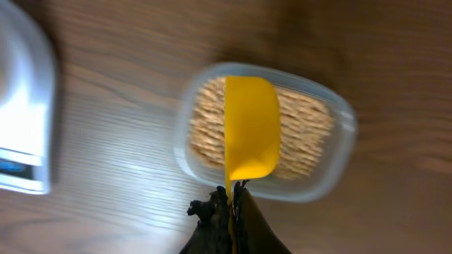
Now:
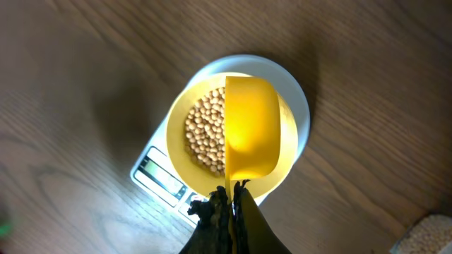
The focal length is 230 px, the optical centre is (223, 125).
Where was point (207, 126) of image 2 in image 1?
out of view
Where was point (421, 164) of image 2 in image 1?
[186, 39]
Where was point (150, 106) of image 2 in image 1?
out of view
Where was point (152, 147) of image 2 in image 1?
out of view
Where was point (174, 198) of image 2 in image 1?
out of view
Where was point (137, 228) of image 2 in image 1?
out of view
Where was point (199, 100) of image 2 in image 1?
out of view
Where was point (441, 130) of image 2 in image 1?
out of view
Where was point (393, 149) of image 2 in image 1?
[153, 33]
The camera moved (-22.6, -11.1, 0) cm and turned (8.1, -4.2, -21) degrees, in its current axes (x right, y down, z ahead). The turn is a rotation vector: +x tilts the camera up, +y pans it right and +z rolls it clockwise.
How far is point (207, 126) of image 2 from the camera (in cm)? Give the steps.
In image 1: out of view, so can't triangulate
Depth by eye ≈ 23.6 cm
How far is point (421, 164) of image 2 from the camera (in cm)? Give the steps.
In image 1: (186, 39)
Lens distortion: small
Without the rotation = (186, 39) rotated by (-8.1, 4.2, 21) degrees = (230, 70)
Parallax in x = 230 - 421 = -191 px
Pixels from centre = 230 - 223 = 7 px
Depth = (focal length · move right - pixels from centre · move ahead) / parallax = (230 · (-22.6) - 7 · 0) / (-191) = (-5198 - 0) / (-191) = -5198 / (-191) = 27.2 cm
